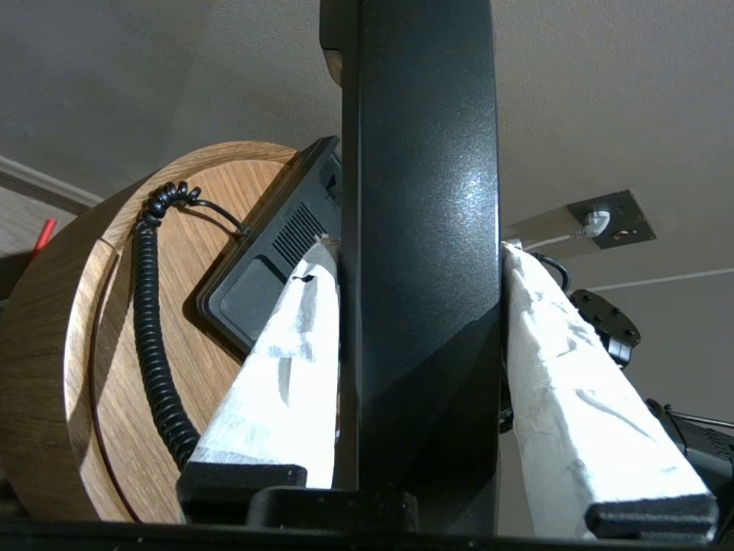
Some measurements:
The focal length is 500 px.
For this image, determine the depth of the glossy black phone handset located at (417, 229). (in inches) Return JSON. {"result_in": 4.2}
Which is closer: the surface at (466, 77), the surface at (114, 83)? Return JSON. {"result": "surface at (466, 77)"}
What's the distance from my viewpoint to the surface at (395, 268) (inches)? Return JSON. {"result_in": 4.1}
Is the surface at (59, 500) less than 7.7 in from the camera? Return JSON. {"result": false}
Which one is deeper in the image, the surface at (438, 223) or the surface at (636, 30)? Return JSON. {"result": "surface at (636, 30)"}
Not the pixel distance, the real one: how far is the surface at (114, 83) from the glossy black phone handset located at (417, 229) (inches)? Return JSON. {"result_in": 21.0}
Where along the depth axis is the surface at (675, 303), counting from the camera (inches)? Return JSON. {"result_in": 34.5}
